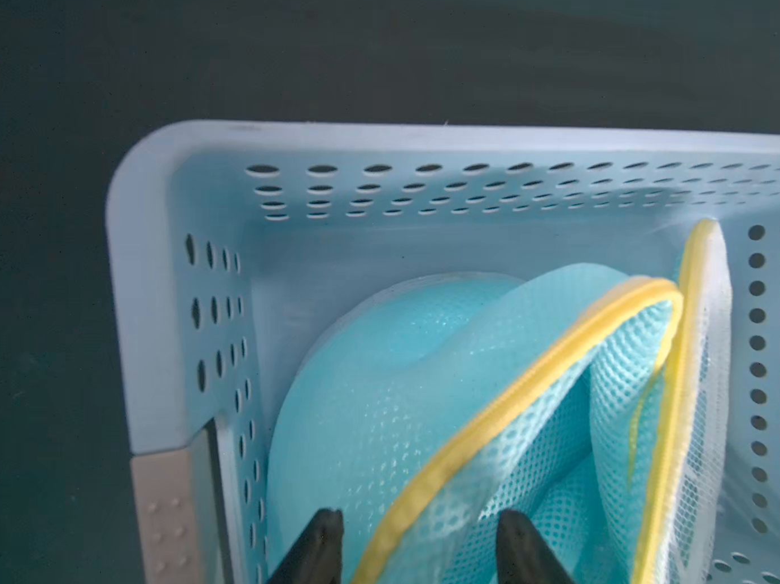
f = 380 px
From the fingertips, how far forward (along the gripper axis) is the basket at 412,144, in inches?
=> About 1.5 inches
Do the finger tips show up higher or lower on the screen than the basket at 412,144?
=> Lower
